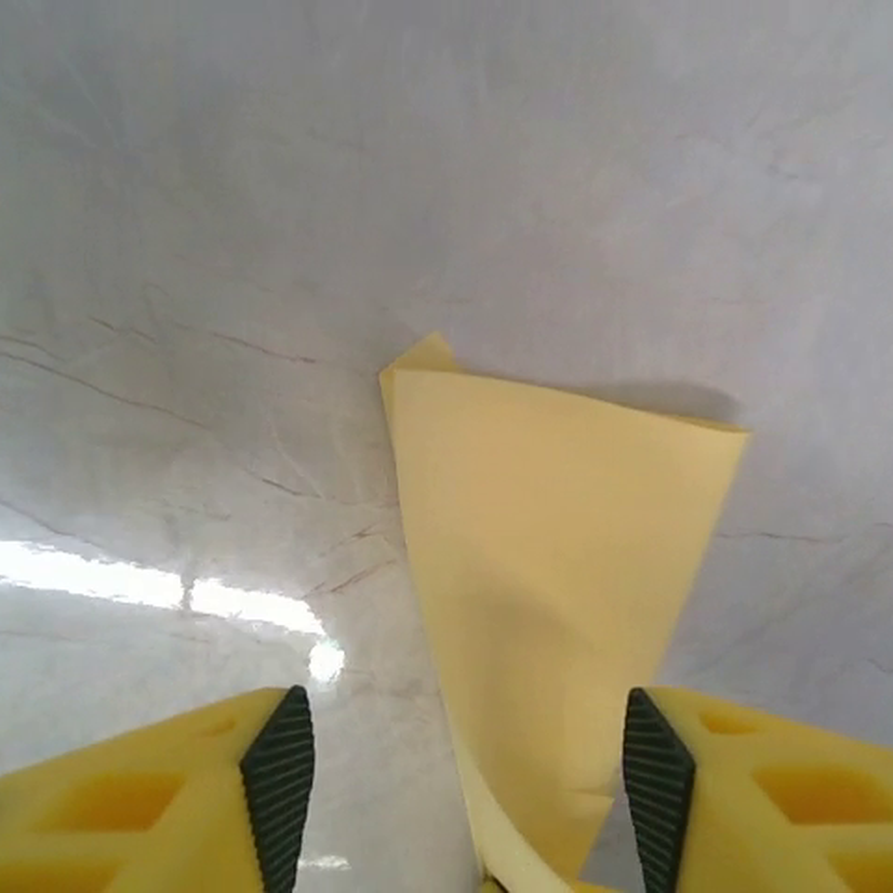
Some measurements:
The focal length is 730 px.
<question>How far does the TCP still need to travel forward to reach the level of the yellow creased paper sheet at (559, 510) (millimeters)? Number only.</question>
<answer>66</answer>
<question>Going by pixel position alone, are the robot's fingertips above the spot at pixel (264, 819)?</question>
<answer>yes</answer>
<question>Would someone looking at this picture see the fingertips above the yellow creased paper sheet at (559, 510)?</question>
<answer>no</answer>
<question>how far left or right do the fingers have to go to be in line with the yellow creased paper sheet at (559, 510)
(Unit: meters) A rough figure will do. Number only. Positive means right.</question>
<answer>+0.02</answer>
